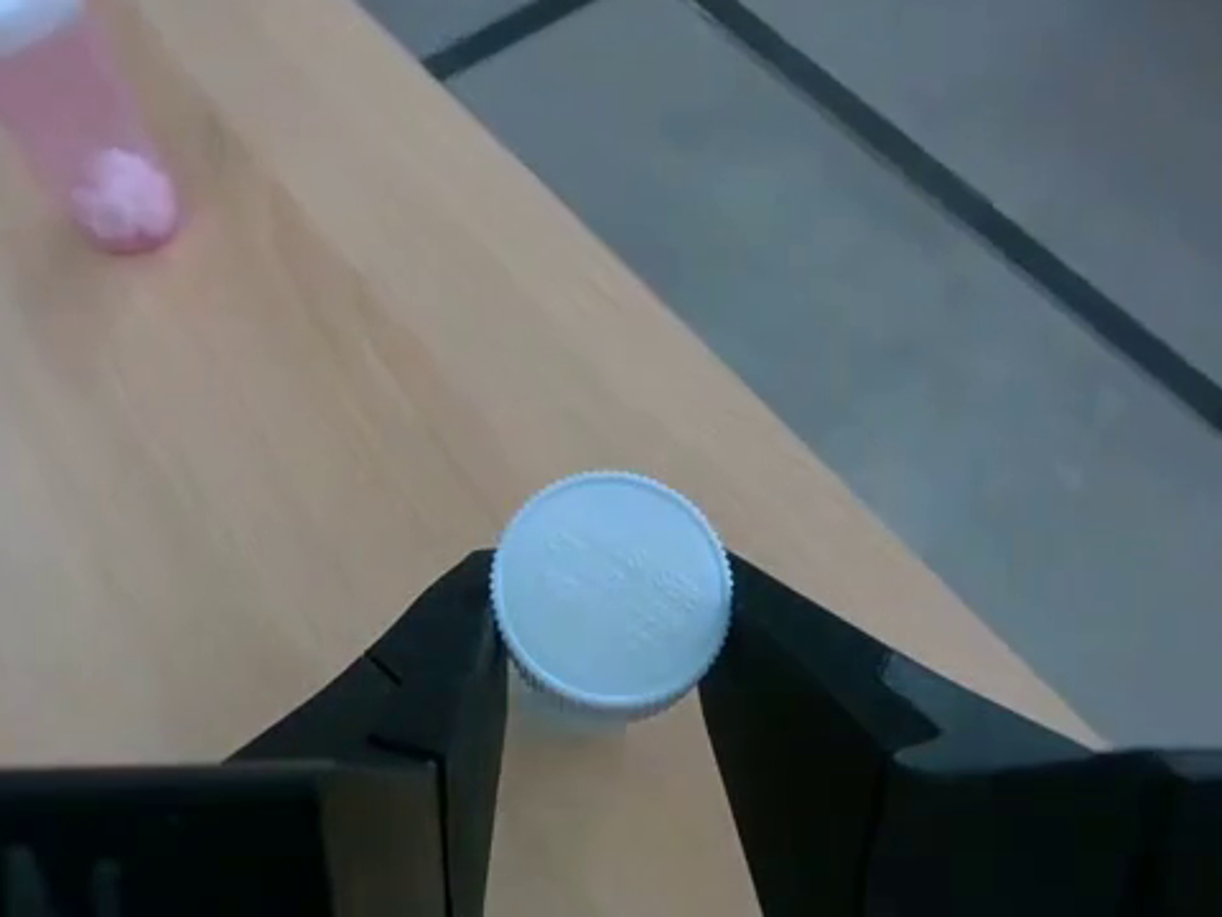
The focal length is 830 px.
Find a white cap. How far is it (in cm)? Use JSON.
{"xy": [609, 582], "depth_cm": 9.1}
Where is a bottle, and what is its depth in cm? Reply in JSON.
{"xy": [26, 47], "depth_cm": 13.2}
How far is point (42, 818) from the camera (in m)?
0.03
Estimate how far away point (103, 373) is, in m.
0.17
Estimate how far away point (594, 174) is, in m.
1.46
